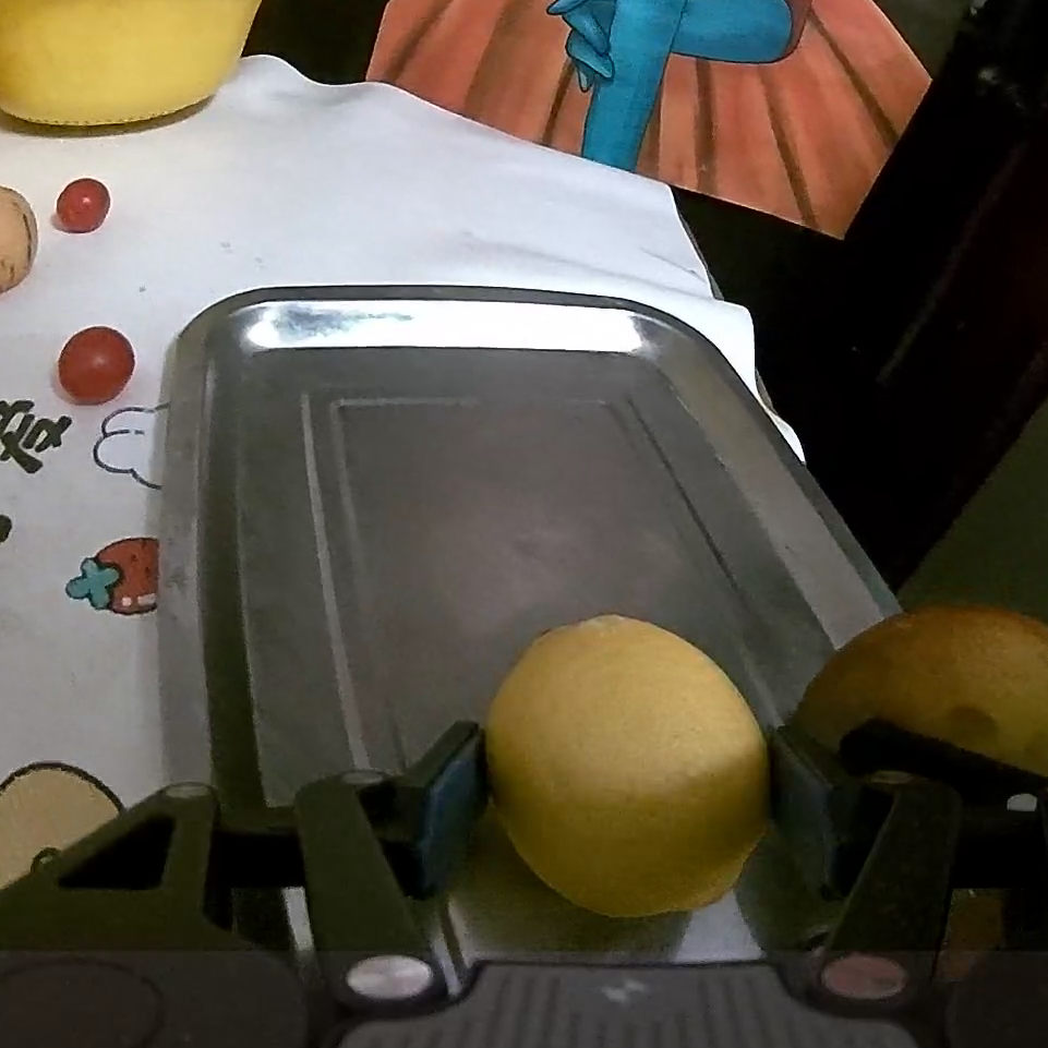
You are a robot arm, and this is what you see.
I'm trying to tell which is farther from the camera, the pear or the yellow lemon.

The pear is the more distant one.

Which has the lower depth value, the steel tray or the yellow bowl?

The steel tray is nearer the lens.

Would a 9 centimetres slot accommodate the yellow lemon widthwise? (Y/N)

Y

